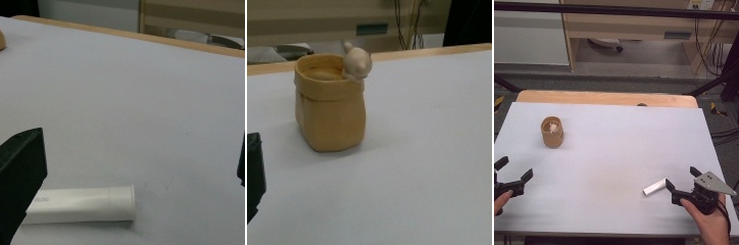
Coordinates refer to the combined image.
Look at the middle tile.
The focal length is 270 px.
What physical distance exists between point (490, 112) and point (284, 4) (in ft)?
4.064

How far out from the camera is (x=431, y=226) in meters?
0.212

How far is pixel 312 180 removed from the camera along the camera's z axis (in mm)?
241

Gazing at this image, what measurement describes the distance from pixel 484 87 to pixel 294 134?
31.9 centimetres

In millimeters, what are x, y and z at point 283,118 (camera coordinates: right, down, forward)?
(-106, -5, 321)

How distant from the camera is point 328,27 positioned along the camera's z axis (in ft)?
4.830

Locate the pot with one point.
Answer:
(332, 102)

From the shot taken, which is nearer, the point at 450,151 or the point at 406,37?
the point at 450,151

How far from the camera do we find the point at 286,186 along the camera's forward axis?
0.764ft

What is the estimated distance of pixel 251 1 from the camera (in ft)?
4.041

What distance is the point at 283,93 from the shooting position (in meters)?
0.373

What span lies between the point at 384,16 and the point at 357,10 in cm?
18.0

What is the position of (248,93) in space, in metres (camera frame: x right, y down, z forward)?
(-0.169, -0.040, 0.365)

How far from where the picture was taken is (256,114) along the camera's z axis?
32.2cm

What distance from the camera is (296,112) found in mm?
291

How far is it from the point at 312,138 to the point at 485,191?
0.565 feet

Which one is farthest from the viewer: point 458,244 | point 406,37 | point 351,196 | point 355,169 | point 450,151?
point 406,37

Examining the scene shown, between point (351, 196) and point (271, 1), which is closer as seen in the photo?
point (351, 196)
